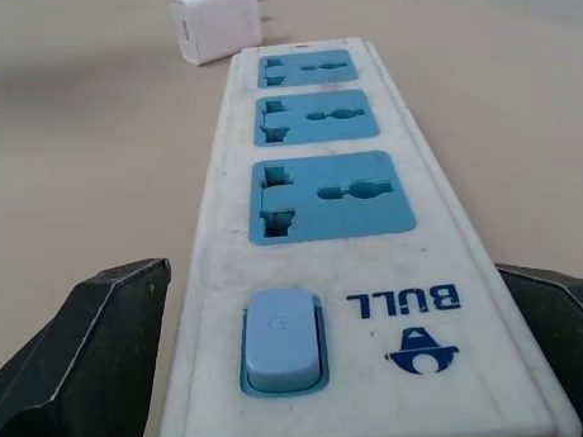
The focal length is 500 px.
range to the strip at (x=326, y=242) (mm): 93
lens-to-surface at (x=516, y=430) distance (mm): 63
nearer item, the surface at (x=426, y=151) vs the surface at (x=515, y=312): surface at (x=515, y=312)
